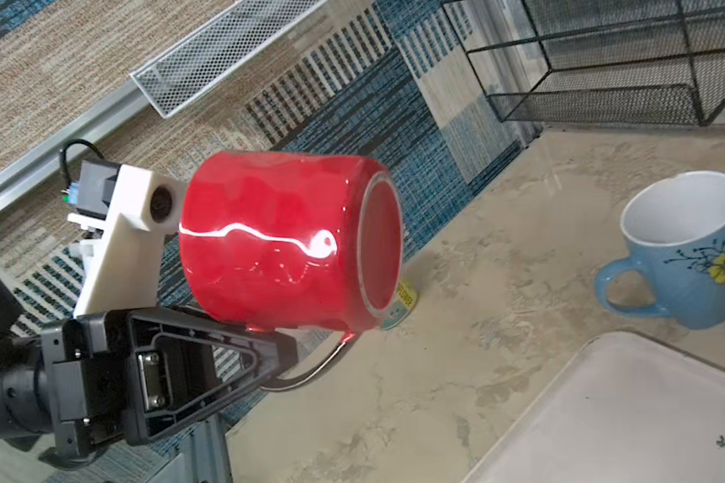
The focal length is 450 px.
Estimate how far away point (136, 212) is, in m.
0.248
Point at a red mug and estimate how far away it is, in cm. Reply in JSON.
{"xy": [270, 242], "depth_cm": 20.5}
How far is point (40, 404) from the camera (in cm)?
23.5
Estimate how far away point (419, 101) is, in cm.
74.7
